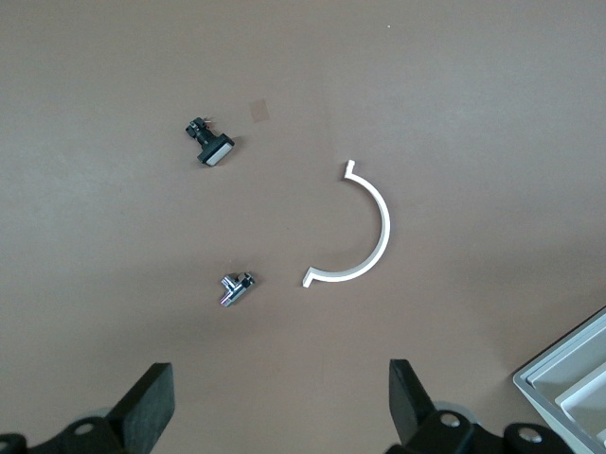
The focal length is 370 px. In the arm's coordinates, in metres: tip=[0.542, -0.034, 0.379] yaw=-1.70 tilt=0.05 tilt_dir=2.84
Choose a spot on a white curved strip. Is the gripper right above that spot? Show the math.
White curved strip: at (314, 273)
Spot straight below the gripper: (301, 236)
Offset right in the picture: about 0.019 m
Offset up in the picture: about -0.053 m
Picture right, in the arm's axes = (cos(yaw), sin(yaw)) = (cos(-1.70), sin(-1.70)) = (-0.129, -0.992)
Picture up, in the arm's axes = (-sin(yaw), cos(yaw)) = (0.992, -0.129)
Move = offset right * picture right + offset up * picture up = 0.019 * (-0.129, -0.992) + (-0.053) * (0.992, -0.129) = (-0.055, -0.012) m
Goal = tip + move = (0.542, -0.034) + (-0.055, -0.012) = (0.487, -0.046) m
Distance to move = sqrt((-0.055)^2 + (-0.012)^2) = 0.056 m
Lined up (within 0.02 m)? 0.056 >= 0.02, so no
